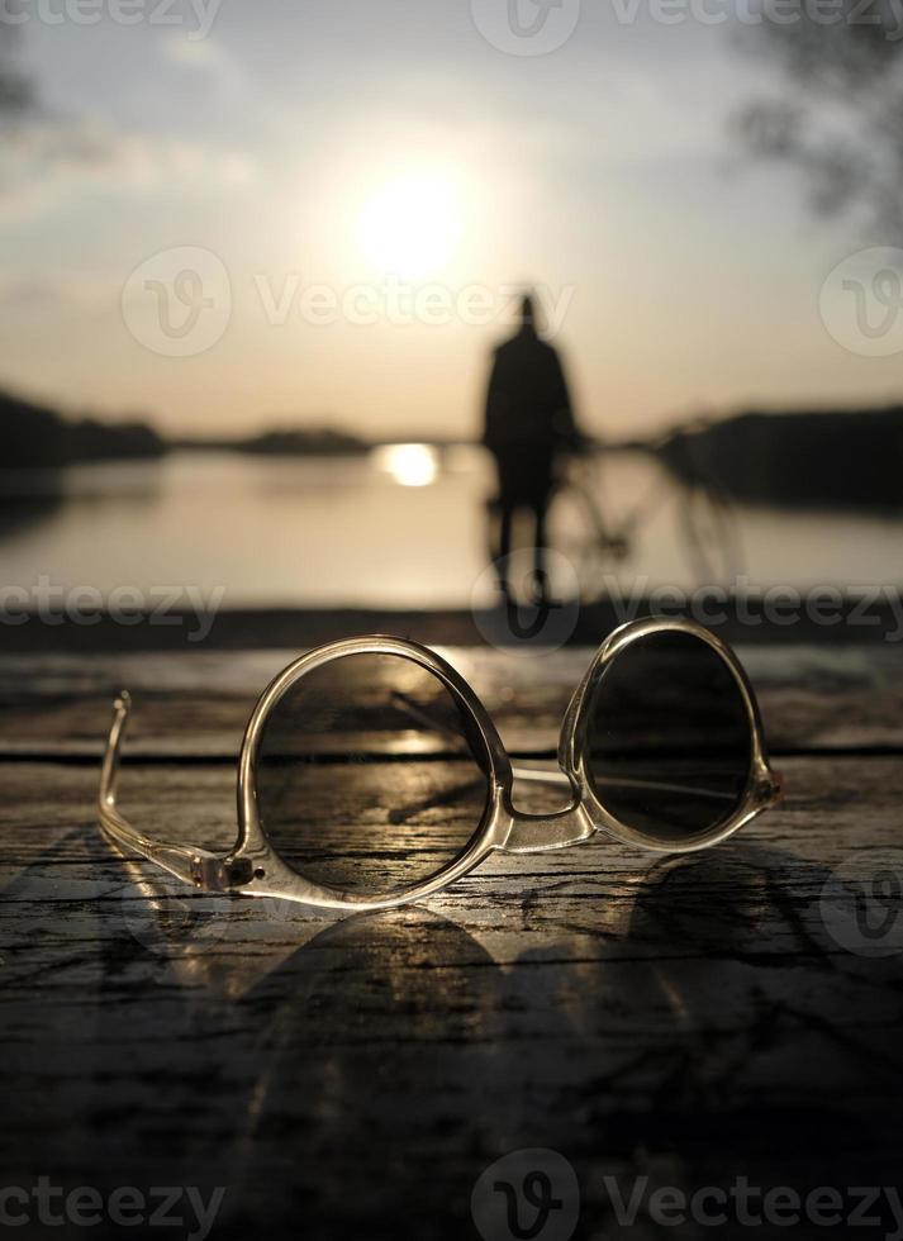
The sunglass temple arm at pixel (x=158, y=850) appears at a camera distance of 0.349 metres.
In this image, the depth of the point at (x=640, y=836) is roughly 0.366 metres.
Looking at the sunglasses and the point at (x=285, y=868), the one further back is the sunglasses.
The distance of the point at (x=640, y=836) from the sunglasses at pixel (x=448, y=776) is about 0.046 metres.
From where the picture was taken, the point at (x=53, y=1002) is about 0.299 metres away.
